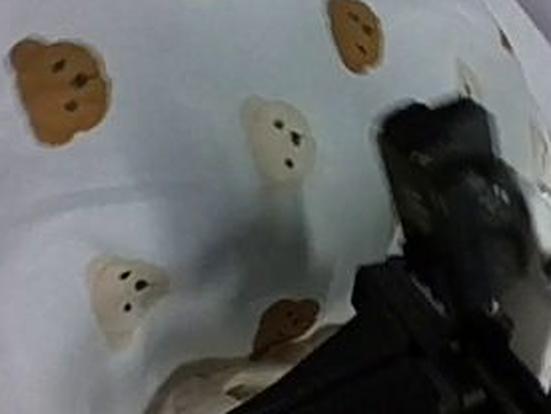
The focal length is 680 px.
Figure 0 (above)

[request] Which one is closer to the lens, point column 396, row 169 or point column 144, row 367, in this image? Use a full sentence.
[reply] Of point column 396, row 169 and point column 144, row 367, the one in front from the camera's view is point column 396, row 169.
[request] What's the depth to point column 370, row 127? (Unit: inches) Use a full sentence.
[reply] The z-distance from the camera to point column 370, row 127 is 11.4 inches.
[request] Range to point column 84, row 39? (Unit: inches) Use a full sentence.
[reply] From the lens, point column 84, row 39 is about 8.8 inches away.
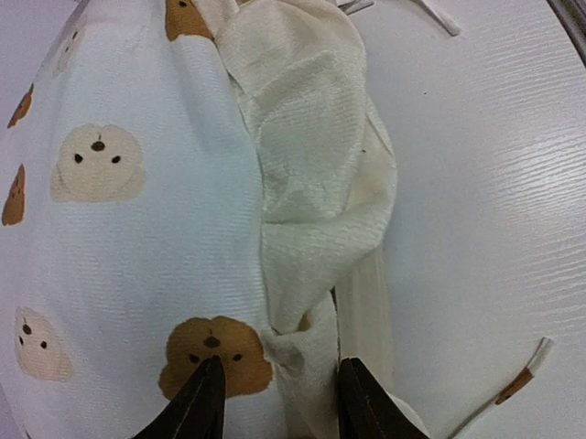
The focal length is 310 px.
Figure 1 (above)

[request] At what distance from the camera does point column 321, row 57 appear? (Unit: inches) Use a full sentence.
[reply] Relative to the camera, point column 321, row 57 sits at a depth of 4.2 inches.
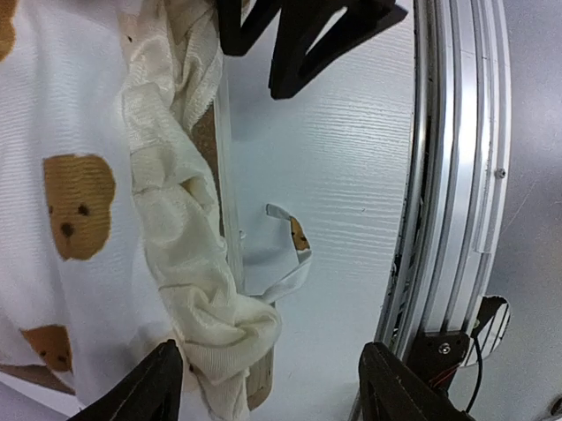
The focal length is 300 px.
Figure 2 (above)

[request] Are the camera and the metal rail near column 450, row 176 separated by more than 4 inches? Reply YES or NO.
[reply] YES
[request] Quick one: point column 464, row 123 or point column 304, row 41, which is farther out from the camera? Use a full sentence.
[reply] Between point column 304, row 41 and point column 464, row 123, the more distant from the lens is point column 464, row 123.
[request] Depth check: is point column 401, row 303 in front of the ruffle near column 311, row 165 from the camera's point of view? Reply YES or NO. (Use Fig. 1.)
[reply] NO
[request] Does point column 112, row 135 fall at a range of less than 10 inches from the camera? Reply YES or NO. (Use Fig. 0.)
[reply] YES
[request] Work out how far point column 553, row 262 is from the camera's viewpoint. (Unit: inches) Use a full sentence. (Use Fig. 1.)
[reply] The distance from the camera to point column 553, row 262 is 6.0 inches.
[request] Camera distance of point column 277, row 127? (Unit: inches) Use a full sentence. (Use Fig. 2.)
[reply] From the look of it, point column 277, row 127 is 10.4 inches from the camera.
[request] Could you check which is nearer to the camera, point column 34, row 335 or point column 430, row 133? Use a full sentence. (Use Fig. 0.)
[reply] Looking at point column 34, row 335 and point column 430, row 133, what sits nearer the lens is point column 430, row 133.
